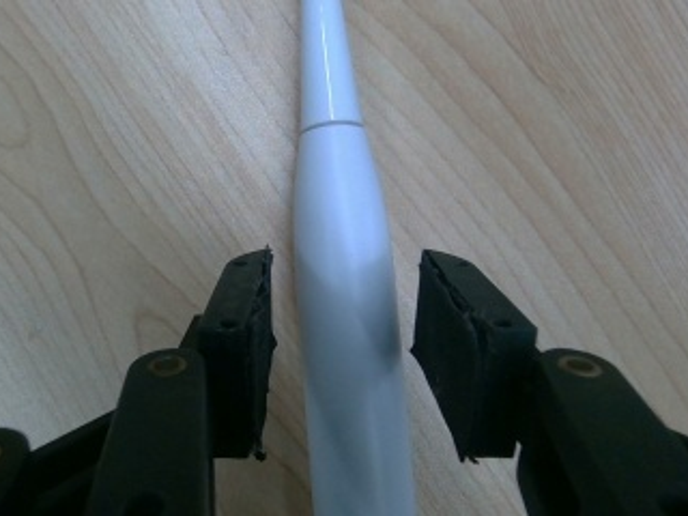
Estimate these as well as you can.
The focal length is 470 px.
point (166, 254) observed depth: 12.1cm
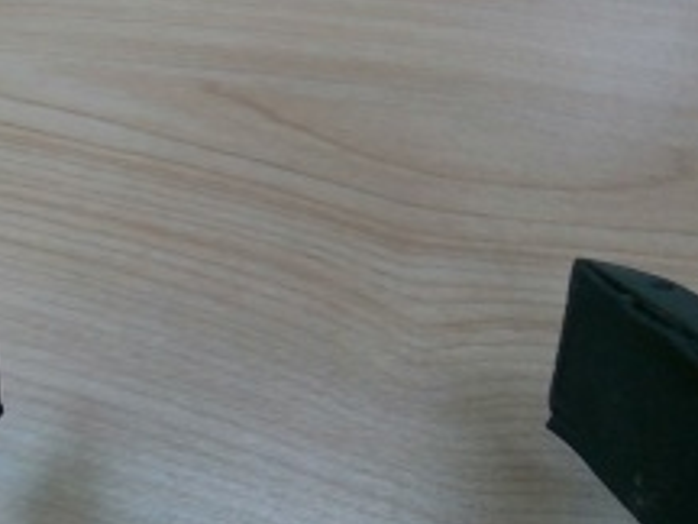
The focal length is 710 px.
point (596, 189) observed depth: 14.6cm
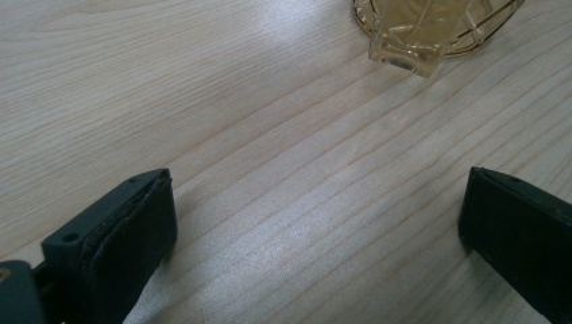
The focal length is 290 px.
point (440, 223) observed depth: 10.7cm
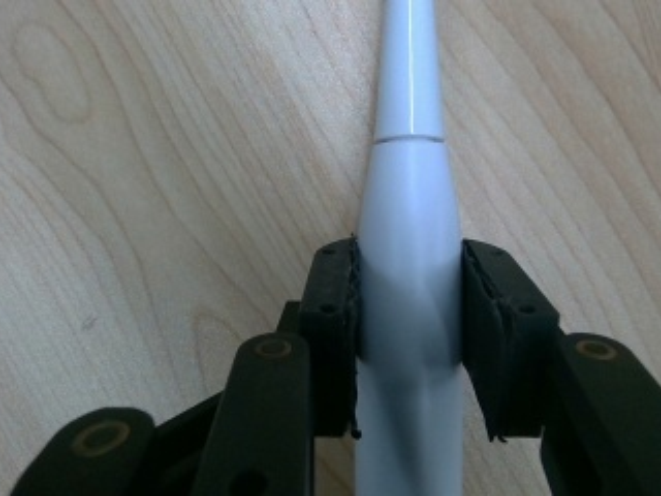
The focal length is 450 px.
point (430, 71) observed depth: 8.7cm
